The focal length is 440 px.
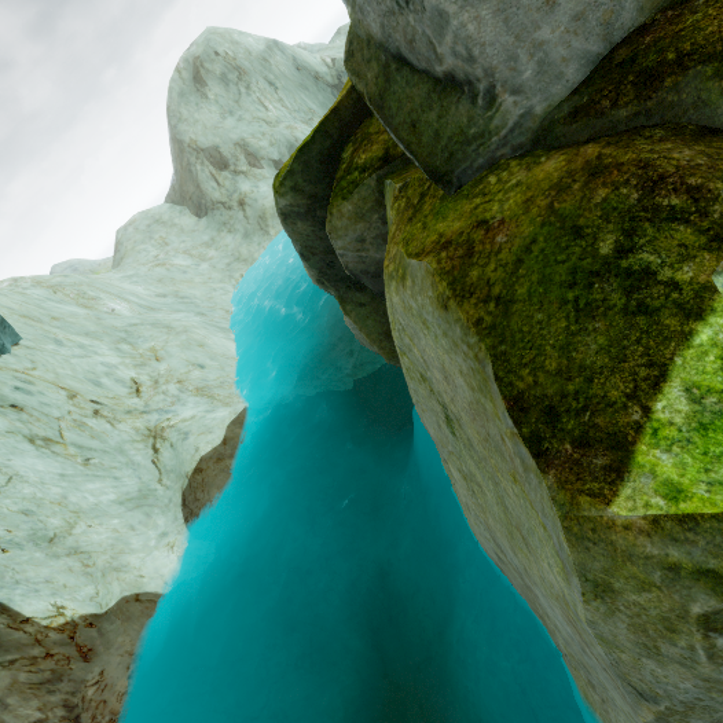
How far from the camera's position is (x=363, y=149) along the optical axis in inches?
279

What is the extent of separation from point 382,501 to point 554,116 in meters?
13.0

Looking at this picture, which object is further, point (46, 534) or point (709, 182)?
point (46, 534)

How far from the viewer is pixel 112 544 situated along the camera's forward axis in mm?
13958

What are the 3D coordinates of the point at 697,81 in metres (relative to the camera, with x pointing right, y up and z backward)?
(2.11, 1.77, -2.79)

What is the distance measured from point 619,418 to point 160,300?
1064 inches

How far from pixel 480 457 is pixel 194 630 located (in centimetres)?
1224

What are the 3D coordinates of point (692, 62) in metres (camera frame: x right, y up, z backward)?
(2.09, 1.91, -2.80)

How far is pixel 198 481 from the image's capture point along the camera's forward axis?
15265 mm

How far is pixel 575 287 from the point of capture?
9.50ft

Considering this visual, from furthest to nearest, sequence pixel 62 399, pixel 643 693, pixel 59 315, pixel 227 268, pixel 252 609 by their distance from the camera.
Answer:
pixel 227 268 > pixel 59 315 > pixel 62 399 > pixel 252 609 > pixel 643 693

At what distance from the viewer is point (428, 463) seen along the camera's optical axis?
12.5m

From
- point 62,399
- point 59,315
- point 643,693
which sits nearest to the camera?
point 643,693

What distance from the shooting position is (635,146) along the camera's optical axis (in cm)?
287

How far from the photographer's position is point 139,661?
12358 millimetres

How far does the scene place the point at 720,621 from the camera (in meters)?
2.50

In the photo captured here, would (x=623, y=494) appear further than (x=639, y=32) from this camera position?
No

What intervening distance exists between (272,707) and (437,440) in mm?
10053

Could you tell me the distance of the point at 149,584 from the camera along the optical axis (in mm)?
13483

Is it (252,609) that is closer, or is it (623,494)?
(623,494)

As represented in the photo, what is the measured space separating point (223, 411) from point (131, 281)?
1475 centimetres

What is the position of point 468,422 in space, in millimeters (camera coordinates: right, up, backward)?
(1024, -581, -4415)

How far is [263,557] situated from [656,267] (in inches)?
552
